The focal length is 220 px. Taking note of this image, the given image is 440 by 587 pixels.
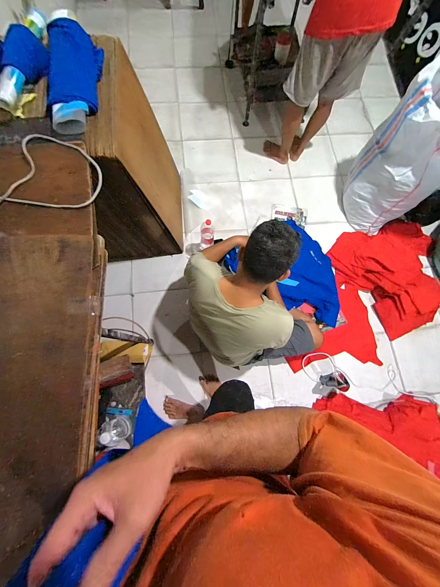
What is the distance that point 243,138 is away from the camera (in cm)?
178.2

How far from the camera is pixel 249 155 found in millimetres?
1751

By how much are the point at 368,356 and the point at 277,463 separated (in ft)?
4.669

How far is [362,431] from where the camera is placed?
0.266 m

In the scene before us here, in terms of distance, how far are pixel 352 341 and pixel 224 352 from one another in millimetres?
929

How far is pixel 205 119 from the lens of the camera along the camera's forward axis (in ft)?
5.990

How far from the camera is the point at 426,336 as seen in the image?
145.4cm

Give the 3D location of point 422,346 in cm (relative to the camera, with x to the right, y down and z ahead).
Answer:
(128.6, 33.9, 144.3)

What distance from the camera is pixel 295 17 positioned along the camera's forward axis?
184.7 cm

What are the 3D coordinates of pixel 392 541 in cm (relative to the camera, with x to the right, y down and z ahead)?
(11.5, 16.7, 15.2)

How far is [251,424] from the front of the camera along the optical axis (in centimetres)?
30.1

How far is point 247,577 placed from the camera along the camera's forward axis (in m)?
0.163

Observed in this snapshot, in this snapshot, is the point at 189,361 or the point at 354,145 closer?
the point at 189,361

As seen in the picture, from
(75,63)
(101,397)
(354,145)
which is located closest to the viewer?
(75,63)

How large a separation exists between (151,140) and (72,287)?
854 mm

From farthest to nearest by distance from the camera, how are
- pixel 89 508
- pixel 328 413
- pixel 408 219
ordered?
pixel 408 219 → pixel 328 413 → pixel 89 508

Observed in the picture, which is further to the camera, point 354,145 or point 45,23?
point 354,145

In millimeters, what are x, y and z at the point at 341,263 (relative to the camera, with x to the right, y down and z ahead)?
(815, -205, 1519)

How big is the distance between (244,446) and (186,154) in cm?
192.6

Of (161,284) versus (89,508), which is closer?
(89,508)

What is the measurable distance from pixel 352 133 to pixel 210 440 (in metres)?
2.458

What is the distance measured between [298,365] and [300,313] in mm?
320

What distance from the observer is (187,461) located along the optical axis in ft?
0.837
